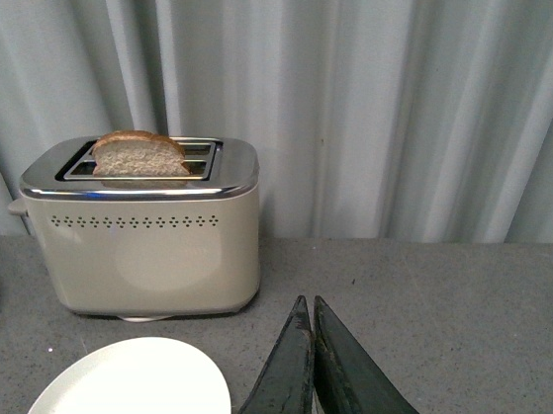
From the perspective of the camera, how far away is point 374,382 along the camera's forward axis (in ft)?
0.226

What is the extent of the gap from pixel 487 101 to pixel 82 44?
556 mm

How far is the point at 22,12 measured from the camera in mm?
464

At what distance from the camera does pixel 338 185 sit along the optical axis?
2.127ft

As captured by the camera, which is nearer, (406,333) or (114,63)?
(406,333)

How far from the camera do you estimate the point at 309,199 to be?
0.671 metres

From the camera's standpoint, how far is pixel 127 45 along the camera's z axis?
506mm

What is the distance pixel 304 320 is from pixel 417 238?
63.7 cm

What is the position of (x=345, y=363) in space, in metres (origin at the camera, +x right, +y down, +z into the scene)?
(0.013, 0.030, 0.074)

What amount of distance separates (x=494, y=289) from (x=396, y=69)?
0.331 meters

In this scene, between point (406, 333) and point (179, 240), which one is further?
point (406, 333)

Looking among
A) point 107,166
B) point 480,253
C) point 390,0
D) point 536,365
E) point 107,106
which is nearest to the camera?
point 107,166

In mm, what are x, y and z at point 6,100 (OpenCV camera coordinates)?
(-387, -153, 555)

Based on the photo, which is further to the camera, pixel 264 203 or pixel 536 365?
pixel 264 203

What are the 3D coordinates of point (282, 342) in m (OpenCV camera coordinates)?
(0.001, 0.028, 0.079)

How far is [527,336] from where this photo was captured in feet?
1.556

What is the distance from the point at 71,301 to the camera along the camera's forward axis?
45.3cm

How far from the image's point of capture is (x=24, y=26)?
0.472m

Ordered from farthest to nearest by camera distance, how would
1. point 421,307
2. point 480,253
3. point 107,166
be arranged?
point 480,253 → point 421,307 → point 107,166

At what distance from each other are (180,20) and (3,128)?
0.316 metres

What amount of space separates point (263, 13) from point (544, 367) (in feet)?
1.747

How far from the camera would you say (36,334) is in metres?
0.452

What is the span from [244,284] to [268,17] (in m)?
0.336
